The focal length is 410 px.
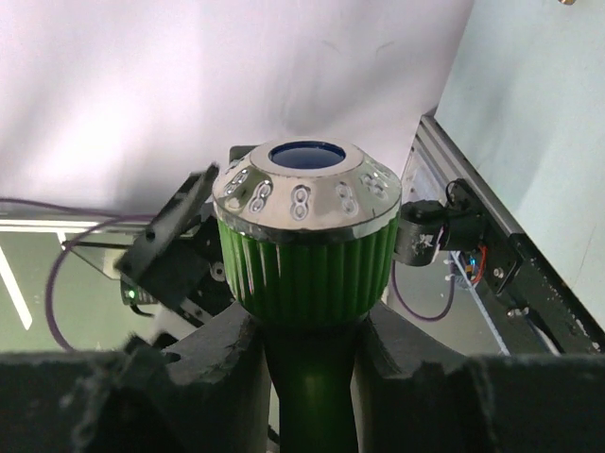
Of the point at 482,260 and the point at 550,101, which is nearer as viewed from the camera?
the point at 550,101

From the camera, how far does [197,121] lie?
0.784 meters

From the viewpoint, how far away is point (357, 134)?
32.96 inches

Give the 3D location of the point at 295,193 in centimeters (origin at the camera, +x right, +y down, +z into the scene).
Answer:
(-0.1, -0.6, 7.1)

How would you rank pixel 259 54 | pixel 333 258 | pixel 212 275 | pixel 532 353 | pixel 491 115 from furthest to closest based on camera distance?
pixel 259 54 > pixel 491 115 > pixel 532 353 > pixel 212 275 > pixel 333 258

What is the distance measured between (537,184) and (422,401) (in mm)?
536

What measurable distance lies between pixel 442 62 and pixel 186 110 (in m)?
0.489

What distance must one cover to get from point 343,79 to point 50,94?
52.6cm

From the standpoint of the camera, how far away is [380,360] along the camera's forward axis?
7.0 cm

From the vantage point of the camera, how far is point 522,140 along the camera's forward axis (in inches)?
20.69

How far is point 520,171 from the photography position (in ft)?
1.727

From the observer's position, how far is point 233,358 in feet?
0.239

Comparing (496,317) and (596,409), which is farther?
(496,317)

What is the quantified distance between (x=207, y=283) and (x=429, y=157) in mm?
569

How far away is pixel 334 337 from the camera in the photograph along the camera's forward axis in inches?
3.36

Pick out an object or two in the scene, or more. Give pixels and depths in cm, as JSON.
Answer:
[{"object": "glossy metallic cap", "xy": [304, 193], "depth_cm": 7.1}, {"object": "green faucet", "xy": [309, 274], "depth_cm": 7.2}]

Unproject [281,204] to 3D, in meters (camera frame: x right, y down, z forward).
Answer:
(-0.004, -0.004, 0.070)

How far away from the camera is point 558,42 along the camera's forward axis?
0.468 metres
